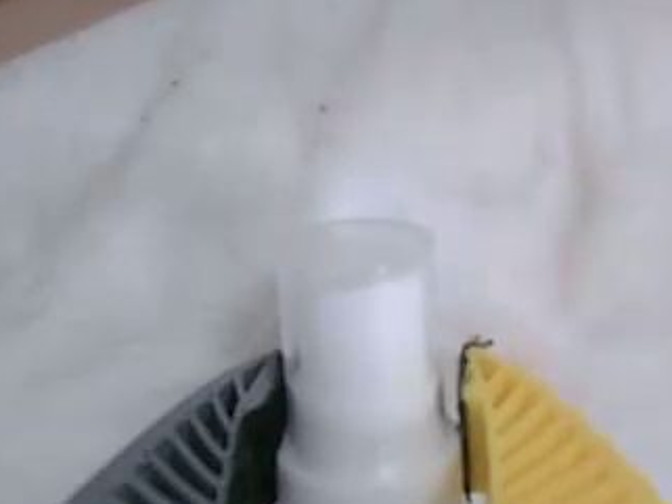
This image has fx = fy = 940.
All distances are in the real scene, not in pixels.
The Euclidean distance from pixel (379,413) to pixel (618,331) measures 0.05 metres.
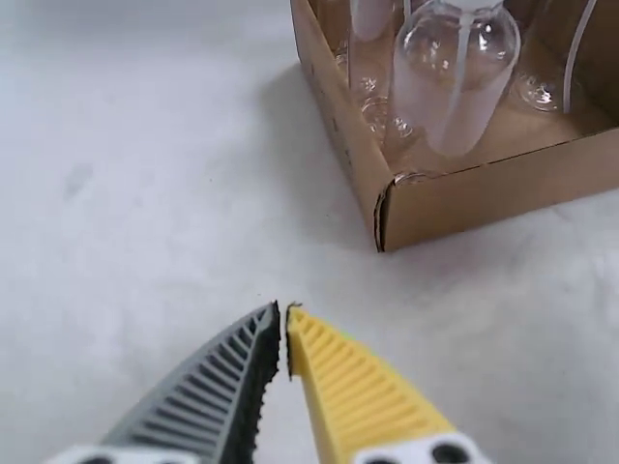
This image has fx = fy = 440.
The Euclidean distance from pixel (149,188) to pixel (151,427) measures 0.19 metres.
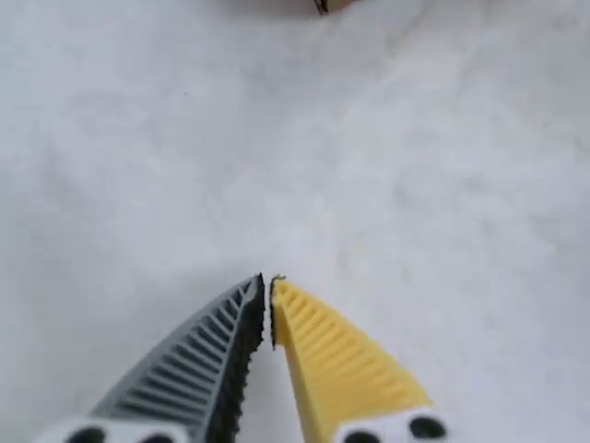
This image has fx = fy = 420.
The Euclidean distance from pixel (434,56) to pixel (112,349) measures 0.17 metres.
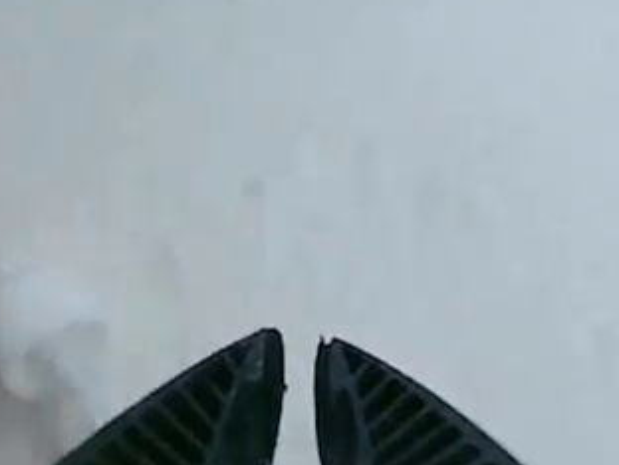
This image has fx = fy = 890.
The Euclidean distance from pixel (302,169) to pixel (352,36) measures 0.06 metres.
